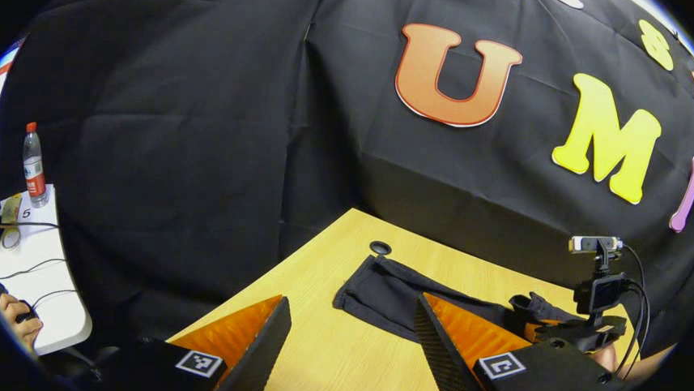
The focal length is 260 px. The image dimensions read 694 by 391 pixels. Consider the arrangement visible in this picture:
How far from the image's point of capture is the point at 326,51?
0.603m

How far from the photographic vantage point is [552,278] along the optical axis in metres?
0.539

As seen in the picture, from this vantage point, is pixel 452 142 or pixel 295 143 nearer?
pixel 452 142

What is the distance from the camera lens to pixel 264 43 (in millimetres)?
523

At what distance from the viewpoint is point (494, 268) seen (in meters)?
0.602

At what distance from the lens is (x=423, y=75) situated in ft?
1.884

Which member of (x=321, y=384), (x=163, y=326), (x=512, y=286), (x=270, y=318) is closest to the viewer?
(x=270, y=318)

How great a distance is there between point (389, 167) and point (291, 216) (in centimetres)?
38.1

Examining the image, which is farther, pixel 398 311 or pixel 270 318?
pixel 398 311

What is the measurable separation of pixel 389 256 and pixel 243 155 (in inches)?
18.65

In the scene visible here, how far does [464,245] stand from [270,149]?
0.617m

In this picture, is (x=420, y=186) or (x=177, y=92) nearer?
(x=177, y=92)

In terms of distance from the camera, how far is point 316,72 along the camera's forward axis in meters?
0.641

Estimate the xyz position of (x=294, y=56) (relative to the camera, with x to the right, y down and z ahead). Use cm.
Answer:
(-14.7, -42.6, 59.9)

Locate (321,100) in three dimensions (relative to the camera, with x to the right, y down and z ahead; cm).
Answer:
(-7.5, -30.0, 68.0)

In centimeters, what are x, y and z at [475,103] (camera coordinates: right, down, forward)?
(31.4, -26.0, 54.5)

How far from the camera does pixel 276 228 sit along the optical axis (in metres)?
0.828

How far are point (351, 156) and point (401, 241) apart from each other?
0.292m

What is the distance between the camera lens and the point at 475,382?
0.058 meters

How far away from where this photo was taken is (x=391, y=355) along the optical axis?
0.998 ft

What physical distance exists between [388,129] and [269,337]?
0.620m

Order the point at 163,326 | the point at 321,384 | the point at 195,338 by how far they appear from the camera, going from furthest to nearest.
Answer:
the point at 163,326 → the point at 321,384 → the point at 195,338

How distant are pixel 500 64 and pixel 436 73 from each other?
174 mm
